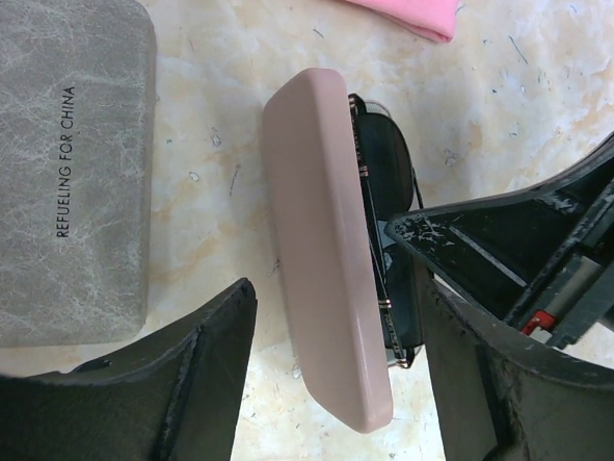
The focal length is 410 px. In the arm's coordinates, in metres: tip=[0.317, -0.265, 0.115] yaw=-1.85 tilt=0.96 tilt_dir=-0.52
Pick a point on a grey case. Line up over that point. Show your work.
Grey case: at (75, 47)
Going straight down, the gripper lands at: (308, 282)
Error right in the picture ≈ -0.103 m
Error up in the picture ≈ 0.106 m
Picture right, in the arm's axes = (cos(yaw), sin(yaw)) = (cos(-1.85), sin(-1.85)) = (-0.276, -0.961)
Picture up, in the arm's axes = (-sin(yaw), cos(yaw)) = (0.961, -0.276)
Move = error right × picture right + error up × picture up = -0.103 × (-0.276, -0.961) + 0.106 × (0.961, -0.276) = (0.130, 0.070) m
Target = tip + move = (0.317, -0.265) + (0.130, 0.070) = (0.447, -0.195) m
Distance to move = √(0.130² + 0.070²) = 0.148 m
Already lined up (within 0.02 m)? 0.148 ≥ 0.02, so no
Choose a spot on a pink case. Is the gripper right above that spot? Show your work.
Pink case: at (308, 148)
Going straight down, the gripper lands at: (308, 282)
Error right in the picture ≈ -0.004 m
Error up in the picture ≈ 0.059 m
Picture right, in the arm's axes = (cos(yaw), sin(yaw)) = (cos(-1.85), sin(-1.85)) = (-0.276, -0.961)
Picture up, in the arm's axes = (-sin(yaw), cos(yaw)) = (0.961, -0.276)
Move = error right × picture right + error up × picture up = -0.004 × (-0.276, -0.961) + 0.059 × (0.961, -0.276) = (0.058, -0.012) m
Target = tip + move = (0.317, -0.265) + (0.058, -0.012) = (0.375, -0.277) m
Distance to move = √(0.058² + (-0.012)²) = 0.059 m
Lined up (within 0.02 m)? 0.059 ≥ 0.02, so no
